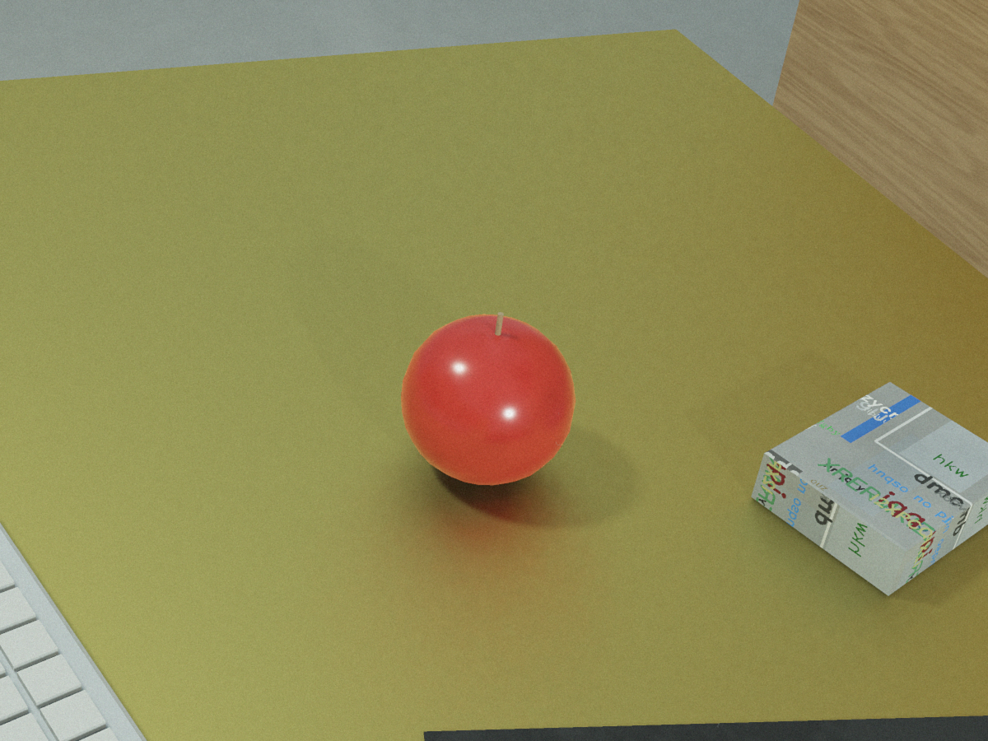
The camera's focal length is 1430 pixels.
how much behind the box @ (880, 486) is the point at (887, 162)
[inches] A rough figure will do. by 18 inches
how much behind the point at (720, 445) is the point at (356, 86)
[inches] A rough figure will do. by 10 inches
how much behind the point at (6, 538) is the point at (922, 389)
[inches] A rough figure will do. by 7 inches
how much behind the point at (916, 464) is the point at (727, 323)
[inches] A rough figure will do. by 5 inches
